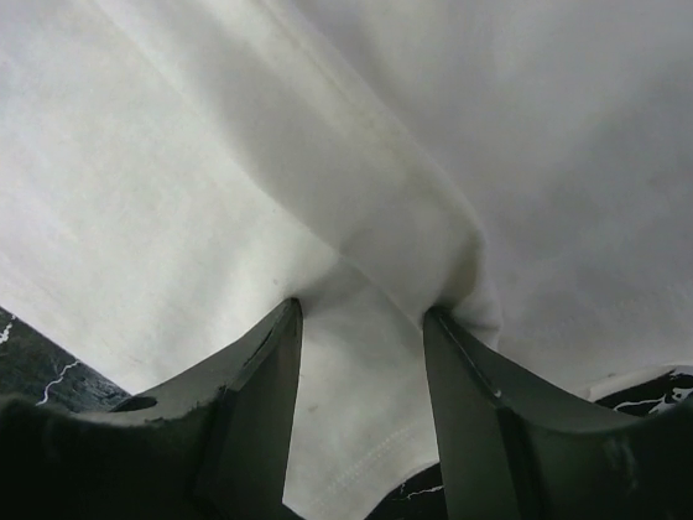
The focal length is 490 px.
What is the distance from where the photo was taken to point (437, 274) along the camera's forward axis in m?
0.137

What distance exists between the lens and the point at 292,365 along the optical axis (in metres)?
0.139

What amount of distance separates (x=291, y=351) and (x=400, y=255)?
4.0 cm

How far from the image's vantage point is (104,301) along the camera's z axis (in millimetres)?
160

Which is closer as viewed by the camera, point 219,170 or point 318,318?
point 219,170

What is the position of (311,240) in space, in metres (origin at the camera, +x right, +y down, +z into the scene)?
(-0.010, -0.005, 0.139)

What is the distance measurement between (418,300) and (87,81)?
10.5cm

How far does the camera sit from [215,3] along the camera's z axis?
105mm

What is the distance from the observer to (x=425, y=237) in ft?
0.431

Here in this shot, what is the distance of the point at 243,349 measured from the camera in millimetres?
105

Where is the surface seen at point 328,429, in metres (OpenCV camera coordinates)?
(-0.007, 0.066, 0.190)

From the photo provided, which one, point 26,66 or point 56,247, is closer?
point 26,66

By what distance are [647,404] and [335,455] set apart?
119 mm

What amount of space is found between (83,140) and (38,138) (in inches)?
0.48

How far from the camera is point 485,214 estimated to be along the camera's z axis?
0.418 ft

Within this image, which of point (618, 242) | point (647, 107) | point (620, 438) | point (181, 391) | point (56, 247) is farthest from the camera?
point (56, 247)

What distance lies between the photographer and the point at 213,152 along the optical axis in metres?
0.128

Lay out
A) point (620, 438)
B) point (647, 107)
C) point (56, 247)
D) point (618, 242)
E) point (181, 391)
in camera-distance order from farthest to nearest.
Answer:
point (56, 247), point (618, 242), point (647, 107), point (181, 391), point (620, 438)

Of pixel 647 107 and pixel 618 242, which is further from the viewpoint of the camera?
pixel 618 242

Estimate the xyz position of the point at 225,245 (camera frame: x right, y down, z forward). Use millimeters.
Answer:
(-35, -4, 143)

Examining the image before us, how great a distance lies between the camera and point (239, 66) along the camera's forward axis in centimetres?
11.4

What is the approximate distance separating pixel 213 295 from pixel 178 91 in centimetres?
6.2
